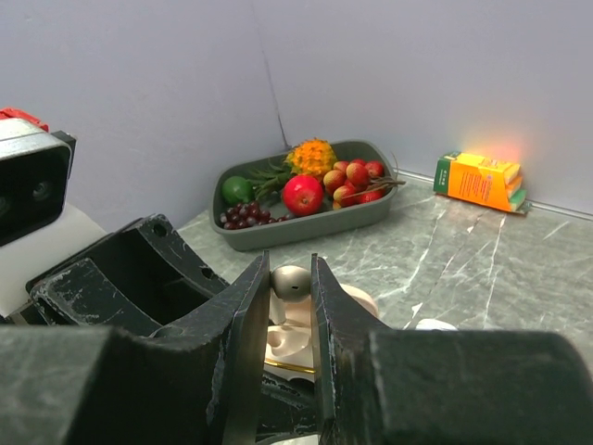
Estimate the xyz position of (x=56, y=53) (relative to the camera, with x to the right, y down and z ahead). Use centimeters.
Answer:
(-38.1, -25.8, 55.7)

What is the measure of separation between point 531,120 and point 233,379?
26.75 inches

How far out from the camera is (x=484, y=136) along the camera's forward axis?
65.8cm

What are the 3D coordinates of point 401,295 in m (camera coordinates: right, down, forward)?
(0.145, 0.110, 0.535)

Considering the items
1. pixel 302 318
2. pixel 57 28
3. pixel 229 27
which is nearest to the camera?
pixel 302 318

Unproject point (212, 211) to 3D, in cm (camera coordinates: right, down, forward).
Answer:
(-17.0, -1.6, 68.2)

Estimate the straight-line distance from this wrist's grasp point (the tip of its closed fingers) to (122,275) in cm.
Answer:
8.0

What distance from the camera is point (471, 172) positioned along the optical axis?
639mm

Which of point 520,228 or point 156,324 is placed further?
point 520,228

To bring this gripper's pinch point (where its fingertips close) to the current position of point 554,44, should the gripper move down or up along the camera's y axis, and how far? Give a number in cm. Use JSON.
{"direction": "up", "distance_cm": 26.8}

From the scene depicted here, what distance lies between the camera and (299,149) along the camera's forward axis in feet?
2.462

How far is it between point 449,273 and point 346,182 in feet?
0.803

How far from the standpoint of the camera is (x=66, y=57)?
56.8 cm

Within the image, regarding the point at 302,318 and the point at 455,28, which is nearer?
the point at 302,318

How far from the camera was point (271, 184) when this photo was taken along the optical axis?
29.12 inches

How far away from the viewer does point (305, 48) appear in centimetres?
78.3

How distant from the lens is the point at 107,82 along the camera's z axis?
0.623 m

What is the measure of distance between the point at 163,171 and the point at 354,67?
446 millimetres

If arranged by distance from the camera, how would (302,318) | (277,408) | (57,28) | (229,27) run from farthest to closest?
(229,27) > (57,28) > (302,318) > (277,408)

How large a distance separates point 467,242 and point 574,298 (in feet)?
0.531

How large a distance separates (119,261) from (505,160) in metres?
0.679

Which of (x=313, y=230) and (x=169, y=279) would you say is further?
(x=313, y=230)

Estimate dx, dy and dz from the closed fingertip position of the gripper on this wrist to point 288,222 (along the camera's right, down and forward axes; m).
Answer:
(-0.020, -0.014, 0.469)

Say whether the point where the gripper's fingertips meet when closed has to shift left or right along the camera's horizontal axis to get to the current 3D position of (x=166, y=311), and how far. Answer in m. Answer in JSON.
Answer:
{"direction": "left", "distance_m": 0.063}

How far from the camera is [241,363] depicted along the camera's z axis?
7.2cm

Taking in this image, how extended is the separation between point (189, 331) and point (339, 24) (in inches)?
29.53

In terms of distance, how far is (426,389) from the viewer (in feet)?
0.099
